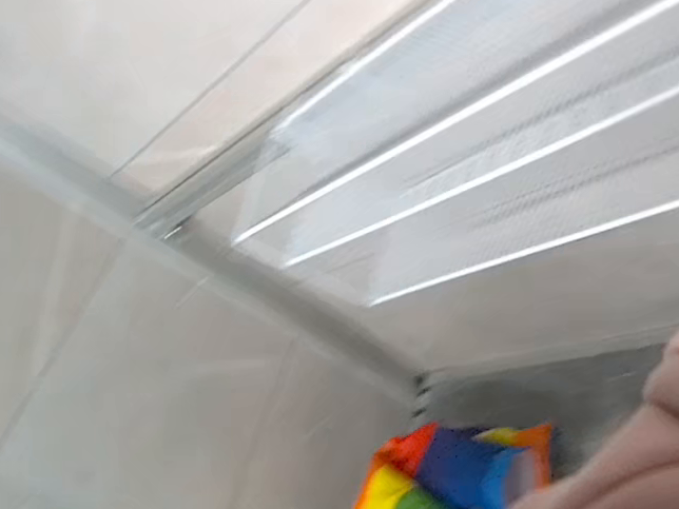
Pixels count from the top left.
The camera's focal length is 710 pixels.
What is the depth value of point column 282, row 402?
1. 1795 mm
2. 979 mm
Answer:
2
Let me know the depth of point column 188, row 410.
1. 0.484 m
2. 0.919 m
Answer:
2
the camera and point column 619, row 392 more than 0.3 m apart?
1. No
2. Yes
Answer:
2
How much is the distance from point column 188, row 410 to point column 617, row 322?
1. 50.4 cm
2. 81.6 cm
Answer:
1
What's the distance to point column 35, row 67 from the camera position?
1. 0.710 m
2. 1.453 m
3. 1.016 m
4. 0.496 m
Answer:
1
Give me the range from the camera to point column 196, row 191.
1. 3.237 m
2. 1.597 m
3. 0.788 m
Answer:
3
